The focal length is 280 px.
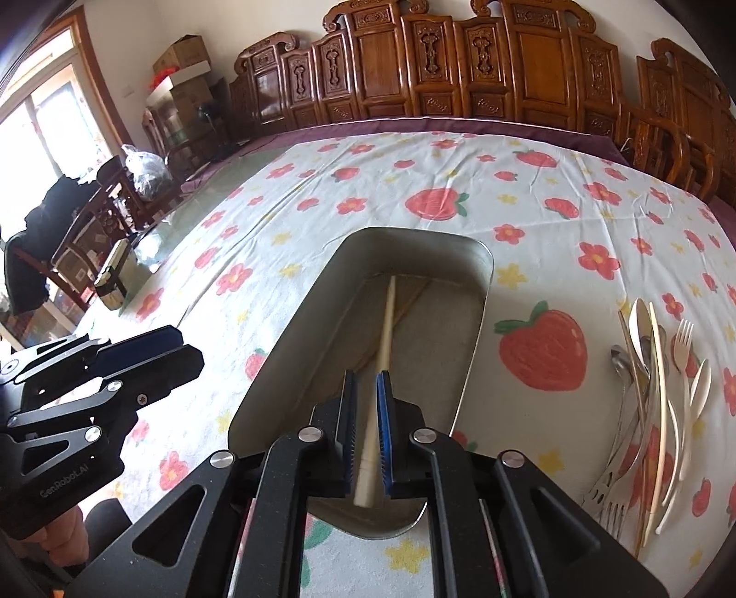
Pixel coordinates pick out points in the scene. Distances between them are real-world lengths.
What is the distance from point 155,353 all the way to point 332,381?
13.1 centimetres

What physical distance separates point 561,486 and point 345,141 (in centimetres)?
70.6

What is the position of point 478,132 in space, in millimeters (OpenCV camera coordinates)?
(377, -600, 767)

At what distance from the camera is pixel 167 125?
3.831ft

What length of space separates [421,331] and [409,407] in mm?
130

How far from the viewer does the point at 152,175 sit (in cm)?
121.0

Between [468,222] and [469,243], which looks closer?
[469,243]

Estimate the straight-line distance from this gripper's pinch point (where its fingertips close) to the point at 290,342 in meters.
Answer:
0.08

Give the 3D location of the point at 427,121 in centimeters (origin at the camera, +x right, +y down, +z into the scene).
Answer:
(23.8, -73.4, 90.7)

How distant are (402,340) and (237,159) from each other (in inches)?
34.36

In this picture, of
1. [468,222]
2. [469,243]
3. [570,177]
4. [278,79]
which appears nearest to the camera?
[469,243]

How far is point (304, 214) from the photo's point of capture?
389mm

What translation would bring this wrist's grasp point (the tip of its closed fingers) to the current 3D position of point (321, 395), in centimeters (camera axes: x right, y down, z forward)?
(-3.5, 2.8, 7.9)

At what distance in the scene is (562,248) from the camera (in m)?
0.24

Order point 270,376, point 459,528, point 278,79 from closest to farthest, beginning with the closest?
point 459,528 → point 270,376 → point 278,79

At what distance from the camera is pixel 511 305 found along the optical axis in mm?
220

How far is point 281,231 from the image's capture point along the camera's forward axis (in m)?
0.37

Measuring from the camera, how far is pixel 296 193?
0.44 meters

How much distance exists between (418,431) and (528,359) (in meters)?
0.15

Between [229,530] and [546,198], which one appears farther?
[546,198]

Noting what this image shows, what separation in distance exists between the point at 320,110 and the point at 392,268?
1367 mm

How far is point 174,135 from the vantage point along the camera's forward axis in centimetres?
123.5

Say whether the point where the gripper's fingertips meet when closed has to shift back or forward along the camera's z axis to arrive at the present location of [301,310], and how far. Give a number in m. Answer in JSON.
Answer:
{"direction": "forward", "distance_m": 0.066}

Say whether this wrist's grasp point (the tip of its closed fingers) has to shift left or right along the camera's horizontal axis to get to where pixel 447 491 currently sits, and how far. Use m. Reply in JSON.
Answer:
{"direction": "right", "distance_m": 0.019}

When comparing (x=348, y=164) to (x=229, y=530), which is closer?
(x=229, y=530)

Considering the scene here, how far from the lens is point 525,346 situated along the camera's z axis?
19.4cm

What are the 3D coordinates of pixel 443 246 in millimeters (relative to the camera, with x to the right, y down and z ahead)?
(62, -52, 219)
